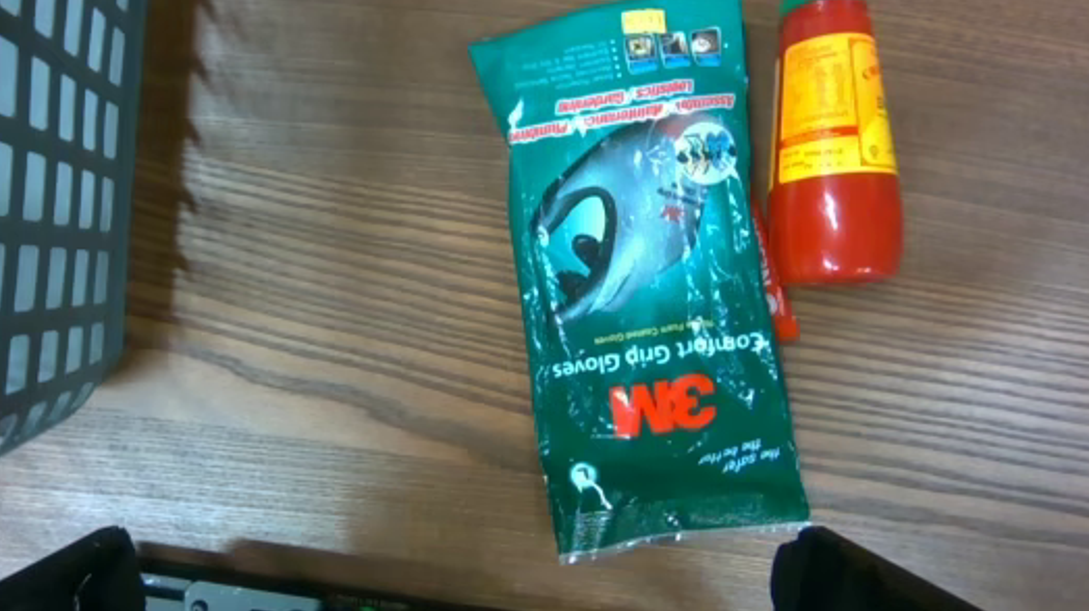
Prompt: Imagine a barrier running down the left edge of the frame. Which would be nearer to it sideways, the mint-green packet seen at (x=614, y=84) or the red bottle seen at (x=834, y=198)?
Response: the mint-green packet

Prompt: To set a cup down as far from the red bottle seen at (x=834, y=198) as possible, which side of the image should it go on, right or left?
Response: left

